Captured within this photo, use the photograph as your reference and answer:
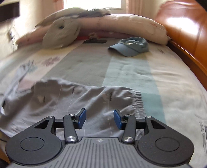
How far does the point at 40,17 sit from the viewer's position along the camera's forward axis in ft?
5.359

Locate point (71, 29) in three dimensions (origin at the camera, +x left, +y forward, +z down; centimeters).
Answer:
(21.1, 57.4, -42.8)

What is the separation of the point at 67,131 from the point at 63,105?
0.176m

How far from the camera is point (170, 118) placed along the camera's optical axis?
0.586 ft

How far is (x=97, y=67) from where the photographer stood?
0.356 meters

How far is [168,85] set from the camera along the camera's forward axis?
270 millimetres

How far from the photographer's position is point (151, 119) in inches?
3.14

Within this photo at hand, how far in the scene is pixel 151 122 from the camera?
0.078 metres

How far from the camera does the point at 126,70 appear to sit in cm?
34.1

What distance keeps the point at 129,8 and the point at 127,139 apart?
2.436m

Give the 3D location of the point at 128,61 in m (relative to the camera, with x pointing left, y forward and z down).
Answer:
(-0.123, 0.396, -0.119)

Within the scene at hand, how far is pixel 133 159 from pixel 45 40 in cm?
83.1

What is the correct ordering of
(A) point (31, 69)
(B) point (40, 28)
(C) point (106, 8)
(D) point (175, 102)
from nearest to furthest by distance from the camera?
(D) point (175, 102), (A) point (31, 69), (B) point (40, 28), (C) point (106, 8)

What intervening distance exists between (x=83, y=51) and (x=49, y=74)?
0.240m

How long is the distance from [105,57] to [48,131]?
1.351 feet

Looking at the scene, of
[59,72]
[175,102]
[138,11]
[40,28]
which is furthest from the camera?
[138,11]

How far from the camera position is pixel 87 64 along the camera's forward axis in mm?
375

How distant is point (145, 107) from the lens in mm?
212

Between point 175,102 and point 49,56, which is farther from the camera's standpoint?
point 49,56

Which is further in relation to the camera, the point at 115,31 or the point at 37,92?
the point at 115,31

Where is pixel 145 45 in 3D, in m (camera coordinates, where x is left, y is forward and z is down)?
(-0.258, 0.471, -0.251)

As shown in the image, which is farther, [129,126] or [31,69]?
[31,69]

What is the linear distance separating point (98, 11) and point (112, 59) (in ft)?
1.867
